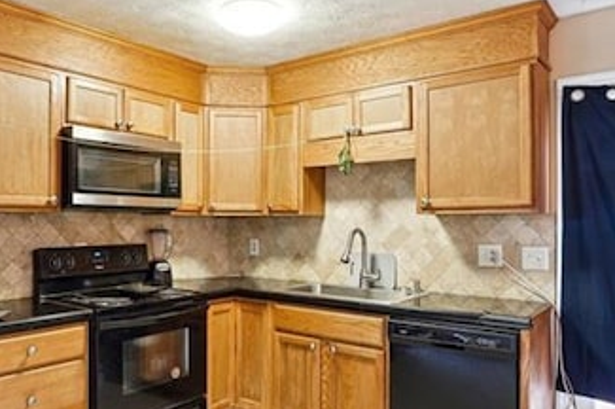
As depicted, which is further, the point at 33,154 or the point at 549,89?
the point at 549,89

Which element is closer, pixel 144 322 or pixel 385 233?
pixel 144 322

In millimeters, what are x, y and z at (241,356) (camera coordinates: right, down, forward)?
(-438, 993, 3434)

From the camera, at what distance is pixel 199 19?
2864mm

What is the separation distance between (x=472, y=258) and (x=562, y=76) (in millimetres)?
1067

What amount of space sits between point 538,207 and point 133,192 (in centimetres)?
215

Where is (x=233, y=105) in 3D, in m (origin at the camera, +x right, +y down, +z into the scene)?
(-0.52, -0.68, 3.73)

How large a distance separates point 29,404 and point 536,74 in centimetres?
290

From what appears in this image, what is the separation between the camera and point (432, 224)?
133 inches

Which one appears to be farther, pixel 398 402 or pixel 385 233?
pixel 385 233

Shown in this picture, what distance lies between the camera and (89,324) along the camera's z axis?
8.29 ft

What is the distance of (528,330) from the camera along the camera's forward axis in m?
2.55

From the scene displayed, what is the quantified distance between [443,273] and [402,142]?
0.82 meters

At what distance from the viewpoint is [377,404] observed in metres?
2.91

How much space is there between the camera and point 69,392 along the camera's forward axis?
95.1 inches

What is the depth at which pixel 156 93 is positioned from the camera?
332cm

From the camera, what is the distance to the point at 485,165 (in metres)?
2.96

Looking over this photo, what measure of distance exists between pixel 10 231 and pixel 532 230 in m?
2.84

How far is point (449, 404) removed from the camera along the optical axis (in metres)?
2.69

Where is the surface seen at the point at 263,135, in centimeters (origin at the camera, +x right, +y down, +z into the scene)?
(-32, -47, 375)

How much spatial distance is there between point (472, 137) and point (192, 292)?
5.83ft
